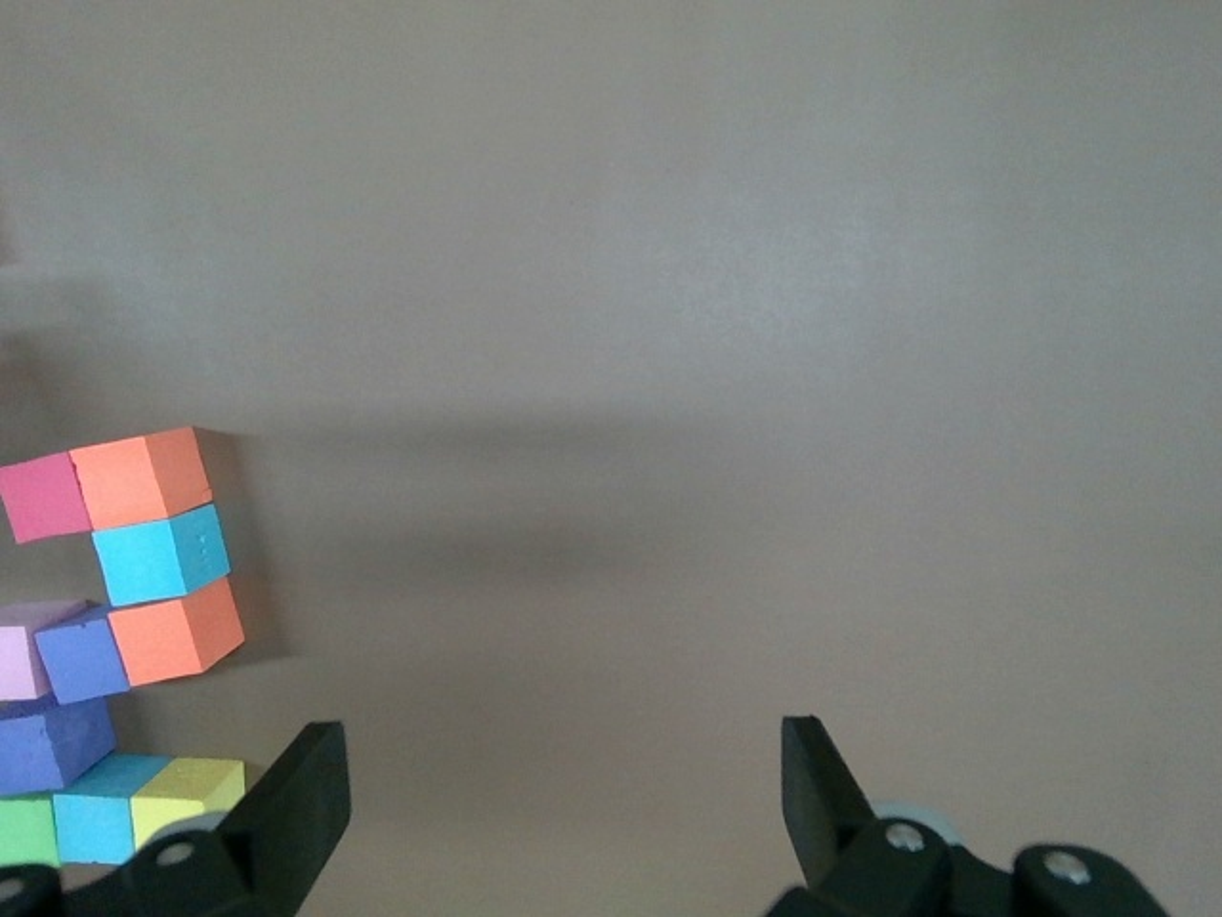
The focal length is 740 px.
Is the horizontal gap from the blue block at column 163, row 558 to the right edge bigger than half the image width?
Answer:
yes
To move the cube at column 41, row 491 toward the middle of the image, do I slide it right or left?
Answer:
right
